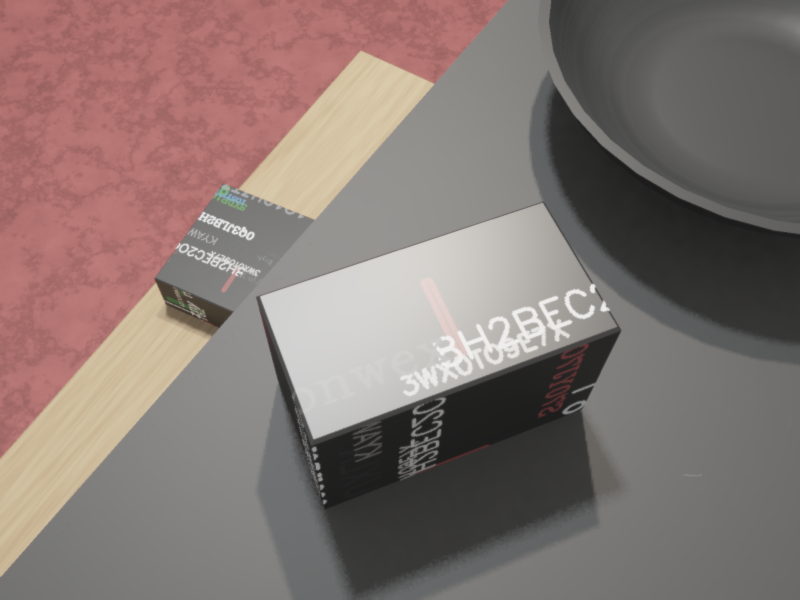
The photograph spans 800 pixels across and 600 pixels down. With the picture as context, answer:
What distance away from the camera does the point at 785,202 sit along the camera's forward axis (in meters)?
0.236

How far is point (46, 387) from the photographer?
4.924 ft

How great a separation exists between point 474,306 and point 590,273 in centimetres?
6.6

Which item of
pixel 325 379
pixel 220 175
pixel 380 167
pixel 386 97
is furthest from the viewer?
pixel 220 175

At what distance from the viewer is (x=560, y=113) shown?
258 mm

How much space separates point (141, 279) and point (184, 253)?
1.071 meters

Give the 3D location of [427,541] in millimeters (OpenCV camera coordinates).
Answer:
(6, 54, 193)

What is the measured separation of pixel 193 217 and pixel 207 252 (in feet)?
3.707

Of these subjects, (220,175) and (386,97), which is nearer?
(386,97)

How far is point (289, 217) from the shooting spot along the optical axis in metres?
0.614

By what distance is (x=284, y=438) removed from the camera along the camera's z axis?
0.674 ft

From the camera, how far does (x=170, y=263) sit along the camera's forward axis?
59.3cm

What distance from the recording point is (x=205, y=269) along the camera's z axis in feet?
1.938

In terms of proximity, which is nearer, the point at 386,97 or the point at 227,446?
the point at 227,446

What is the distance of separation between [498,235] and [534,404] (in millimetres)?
39

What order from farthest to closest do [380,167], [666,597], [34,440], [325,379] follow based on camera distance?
[34,440] > [380,167] > [666,597] > [325,379]

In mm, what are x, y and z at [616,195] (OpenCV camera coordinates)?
(61, -30, 243)

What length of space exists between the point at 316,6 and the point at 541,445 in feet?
6.355

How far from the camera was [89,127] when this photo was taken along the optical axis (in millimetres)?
1799

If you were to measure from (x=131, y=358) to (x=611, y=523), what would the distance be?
1.524 feet

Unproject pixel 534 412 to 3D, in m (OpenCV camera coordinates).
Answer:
(0.031, 0.026, 0.197)

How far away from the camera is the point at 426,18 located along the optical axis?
1976 millimetres

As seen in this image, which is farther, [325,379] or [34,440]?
[34,440]
